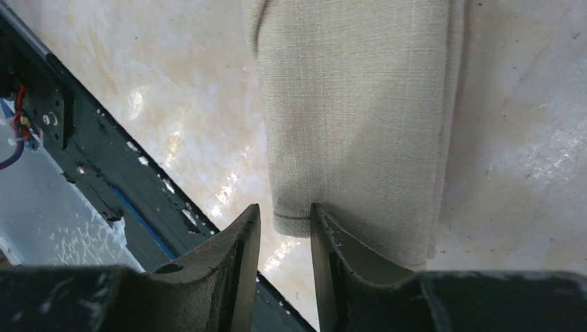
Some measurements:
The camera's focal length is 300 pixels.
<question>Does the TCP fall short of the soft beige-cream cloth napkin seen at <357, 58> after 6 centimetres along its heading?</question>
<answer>No</answer>
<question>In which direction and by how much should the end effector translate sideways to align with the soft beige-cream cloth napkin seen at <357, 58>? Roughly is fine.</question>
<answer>3 centimetres right to line up with the soft beige-cream cloth napkin seen at <357, 58>.</answer>
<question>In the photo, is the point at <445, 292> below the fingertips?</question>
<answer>Yes.</answer>
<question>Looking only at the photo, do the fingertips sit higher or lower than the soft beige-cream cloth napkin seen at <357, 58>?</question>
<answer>The fingertips are lower in the photo.</answer>
